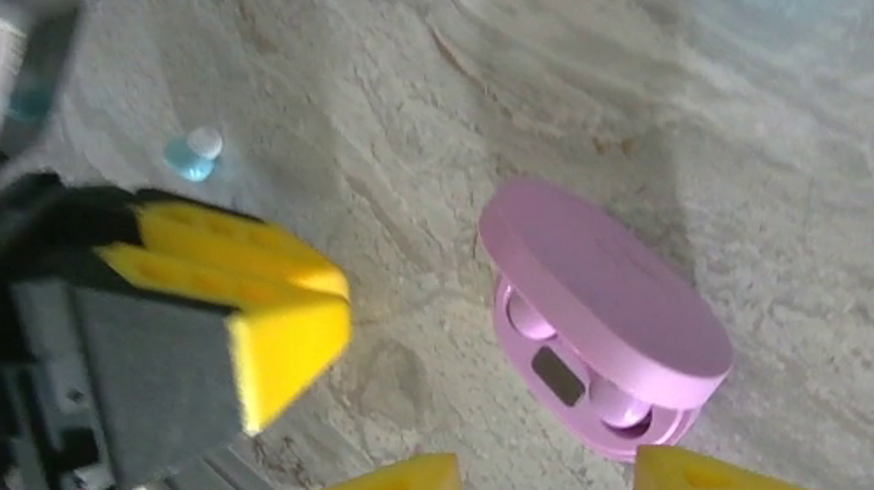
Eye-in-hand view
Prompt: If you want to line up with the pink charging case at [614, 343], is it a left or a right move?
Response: right

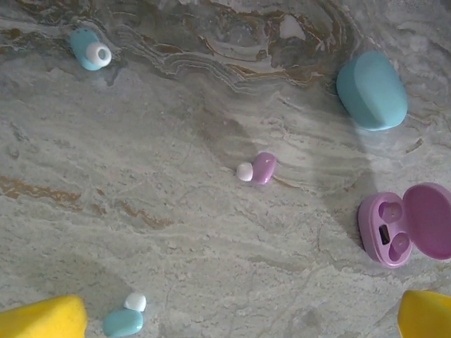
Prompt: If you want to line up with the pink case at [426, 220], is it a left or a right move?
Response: right

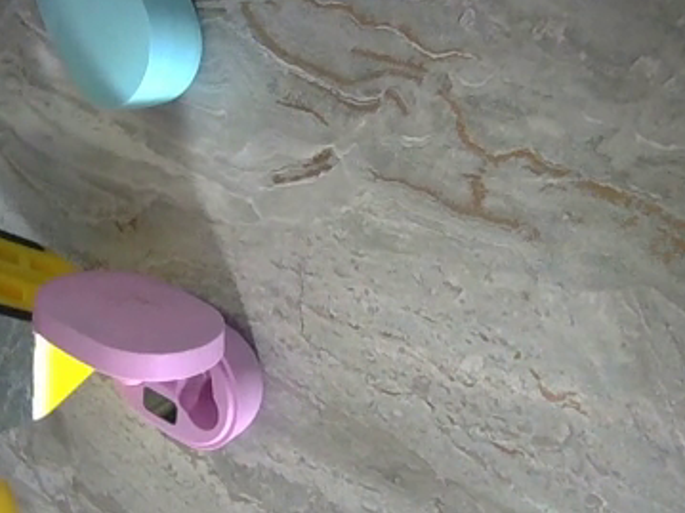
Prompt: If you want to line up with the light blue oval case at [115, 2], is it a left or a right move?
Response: left

